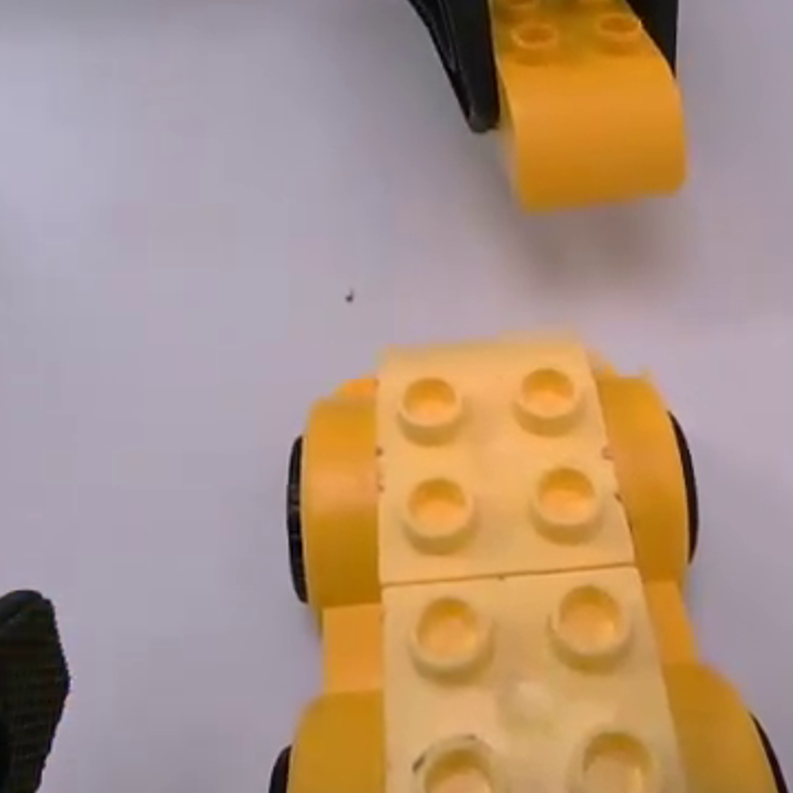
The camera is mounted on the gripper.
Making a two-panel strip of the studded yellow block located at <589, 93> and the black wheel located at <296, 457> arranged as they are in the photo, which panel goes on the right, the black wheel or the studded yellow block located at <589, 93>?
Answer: the studded yellow block
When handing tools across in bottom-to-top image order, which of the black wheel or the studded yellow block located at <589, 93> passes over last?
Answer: the studded yellow block
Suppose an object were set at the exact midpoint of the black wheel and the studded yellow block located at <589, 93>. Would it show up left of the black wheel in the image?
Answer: no
